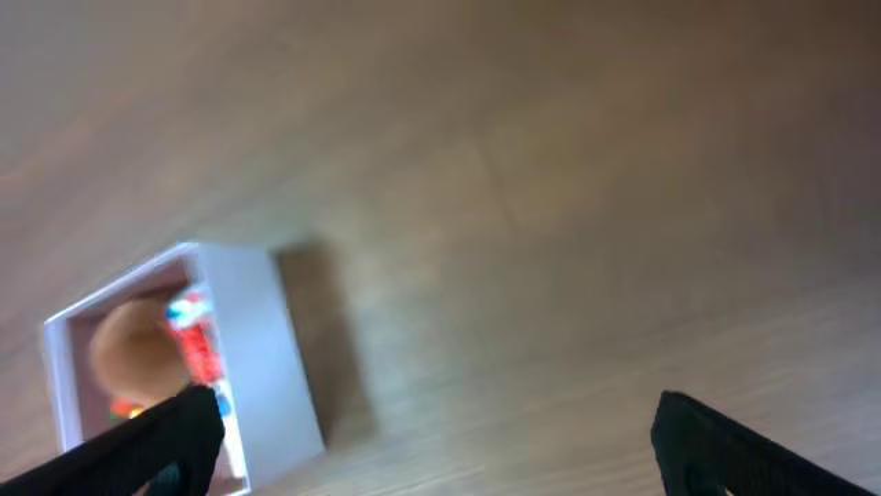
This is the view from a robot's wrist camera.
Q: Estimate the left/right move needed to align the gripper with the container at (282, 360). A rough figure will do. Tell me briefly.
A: Maybe 13 cm left.
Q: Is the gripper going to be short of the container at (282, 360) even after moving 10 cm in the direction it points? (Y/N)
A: Y
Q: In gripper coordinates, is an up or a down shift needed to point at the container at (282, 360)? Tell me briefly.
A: It's down in the gripper's frame.
